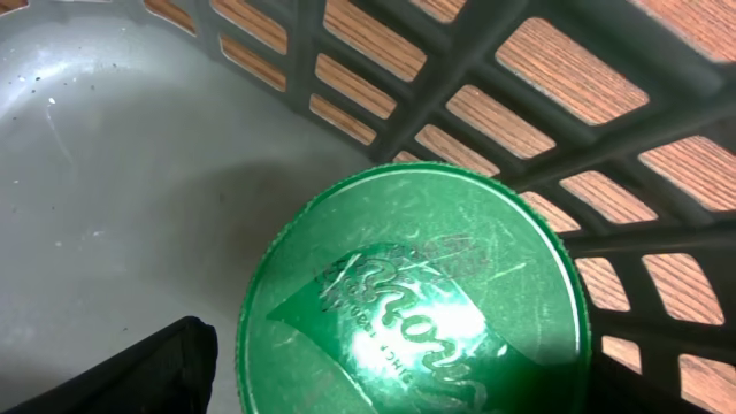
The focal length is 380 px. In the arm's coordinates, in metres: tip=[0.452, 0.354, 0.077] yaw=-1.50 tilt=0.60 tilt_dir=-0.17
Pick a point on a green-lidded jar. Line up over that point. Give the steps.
Green-lidded jar: at (415, 315)
Where the gripper would land: (365, 340)
Error right in the picture ≈ 0.005 m
Error up in the picture ≈ 0.010 m
Picture right, in the arm's axes = (cos(yaw), sin(yaw)) = (cos(-1.50), sin(-1.50)) = (0.071, -0.997)
Picture up, in the arm's axes = (-sin(yaw), cos(yaw)) = (0.997, 0.071)
Move = error right × picture right + error up × picture up = 0.005 × (0.071, -0.997) + 0.010 × (0.997, 0.071) = (0.010, -0.004) m
Goal = tip + move = (0.452, 0.354) + (0.010, -0.004) = (0.462, 0.350) m
Length of the move = √(0.010² + (-0.004)²) = 0.011 m
Lined up before moving (within 0.02 m)? 0.011 < 0.02, so yes
